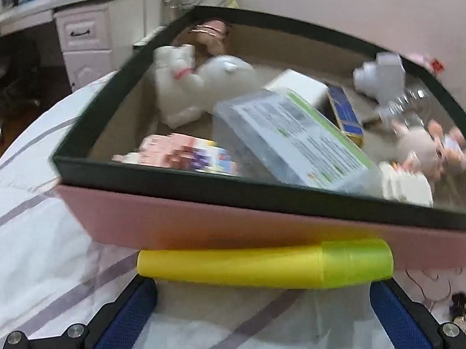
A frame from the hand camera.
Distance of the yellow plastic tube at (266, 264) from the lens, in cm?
9.3 centimeters
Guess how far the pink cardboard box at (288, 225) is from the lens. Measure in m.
0.091 meters
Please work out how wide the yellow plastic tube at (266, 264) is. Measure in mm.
15 millimeters
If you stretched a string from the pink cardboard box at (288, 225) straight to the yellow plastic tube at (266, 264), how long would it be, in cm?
1.7 centimeters
